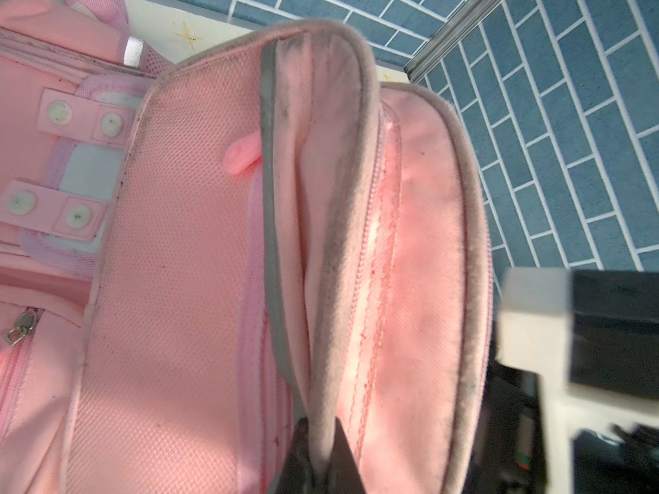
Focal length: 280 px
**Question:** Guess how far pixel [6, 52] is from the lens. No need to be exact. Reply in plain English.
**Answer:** About 178 mm.

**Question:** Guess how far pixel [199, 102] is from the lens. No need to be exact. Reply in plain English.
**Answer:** About 127 mm.

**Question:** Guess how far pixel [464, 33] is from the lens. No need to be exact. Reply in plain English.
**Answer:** About 608 mm.

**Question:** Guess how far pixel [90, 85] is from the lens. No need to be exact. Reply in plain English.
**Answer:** About 182 mm.

